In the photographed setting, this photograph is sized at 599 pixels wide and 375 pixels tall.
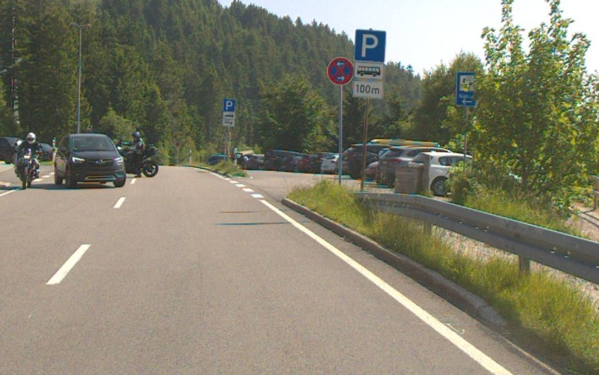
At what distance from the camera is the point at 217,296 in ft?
33.4

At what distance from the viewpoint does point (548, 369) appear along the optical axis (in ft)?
23.9

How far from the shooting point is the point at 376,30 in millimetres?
20294

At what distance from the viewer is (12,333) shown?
26.5 feet

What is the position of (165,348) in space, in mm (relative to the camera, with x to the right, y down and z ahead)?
(-979, 1113, 7643)

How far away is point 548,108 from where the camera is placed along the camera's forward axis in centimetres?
2226

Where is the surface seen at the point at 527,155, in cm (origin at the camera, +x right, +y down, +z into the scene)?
(484, -65, 2258)

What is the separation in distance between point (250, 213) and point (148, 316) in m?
12.2

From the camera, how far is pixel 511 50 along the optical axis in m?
23.4

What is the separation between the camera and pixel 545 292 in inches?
373

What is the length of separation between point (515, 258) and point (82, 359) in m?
5.00

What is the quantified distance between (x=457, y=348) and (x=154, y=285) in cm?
393

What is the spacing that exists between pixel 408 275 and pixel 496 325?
2.89 metres

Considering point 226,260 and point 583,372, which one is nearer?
point 583,372

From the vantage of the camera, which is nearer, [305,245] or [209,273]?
[209,273]

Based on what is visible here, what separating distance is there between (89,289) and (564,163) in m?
14.0

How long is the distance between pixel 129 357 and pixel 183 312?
1941mm

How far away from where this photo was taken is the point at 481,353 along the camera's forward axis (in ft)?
25.4

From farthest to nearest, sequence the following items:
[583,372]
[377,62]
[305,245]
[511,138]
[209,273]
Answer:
[511,138]
[377,62]
[305,245]
[209,273]
[583,372]

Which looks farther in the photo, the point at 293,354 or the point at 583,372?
the point at 293,354

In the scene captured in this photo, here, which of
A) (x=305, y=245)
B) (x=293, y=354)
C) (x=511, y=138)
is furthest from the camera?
(x=511, y=138)

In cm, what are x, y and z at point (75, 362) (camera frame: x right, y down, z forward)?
(-154, 114, 719)

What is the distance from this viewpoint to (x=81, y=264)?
41.5ft
